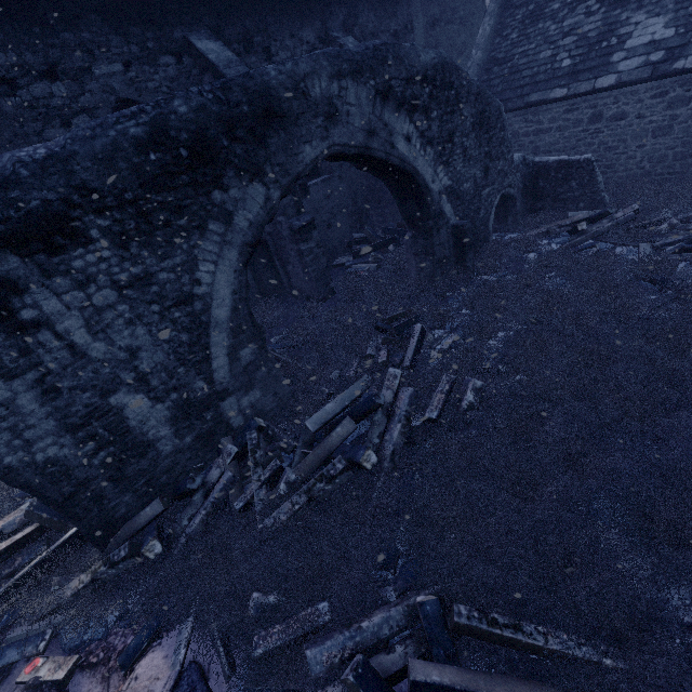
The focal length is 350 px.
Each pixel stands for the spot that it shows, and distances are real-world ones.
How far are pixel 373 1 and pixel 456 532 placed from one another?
1411 cm

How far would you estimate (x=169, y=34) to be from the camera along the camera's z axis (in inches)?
275

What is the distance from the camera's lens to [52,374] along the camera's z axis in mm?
3693

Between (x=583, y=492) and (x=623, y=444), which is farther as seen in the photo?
(x=623, y=444)

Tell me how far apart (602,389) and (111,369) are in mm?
6133

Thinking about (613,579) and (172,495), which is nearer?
(613,579)

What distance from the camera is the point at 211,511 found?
4.55 m

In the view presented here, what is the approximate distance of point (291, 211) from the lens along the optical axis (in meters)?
8.49

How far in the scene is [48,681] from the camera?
3.66 metres

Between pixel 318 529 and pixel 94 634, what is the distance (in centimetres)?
286

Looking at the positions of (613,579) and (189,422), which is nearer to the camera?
(613,579)

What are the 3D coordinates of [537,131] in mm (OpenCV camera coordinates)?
(6128, -6853, 11047)

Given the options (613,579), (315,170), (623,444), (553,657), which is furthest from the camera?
(315,170)

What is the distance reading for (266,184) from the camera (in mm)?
4730

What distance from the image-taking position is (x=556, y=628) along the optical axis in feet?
9.33

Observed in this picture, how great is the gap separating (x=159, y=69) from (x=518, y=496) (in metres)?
9.71

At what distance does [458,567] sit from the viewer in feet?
11.5

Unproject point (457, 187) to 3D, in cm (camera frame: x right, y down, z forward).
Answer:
(245, -347, 758)

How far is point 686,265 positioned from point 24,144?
12207 mm

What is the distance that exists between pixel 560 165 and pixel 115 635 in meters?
12.7

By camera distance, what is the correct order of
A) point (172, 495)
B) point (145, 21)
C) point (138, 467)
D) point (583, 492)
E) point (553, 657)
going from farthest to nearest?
point (145, 21) > point (172, 495) > point (138, 467) > point (583, 492) > point (553, 657)

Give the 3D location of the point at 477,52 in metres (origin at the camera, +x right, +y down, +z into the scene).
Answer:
(4.52, -10.10, 11.90)

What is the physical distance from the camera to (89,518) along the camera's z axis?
14.1ft
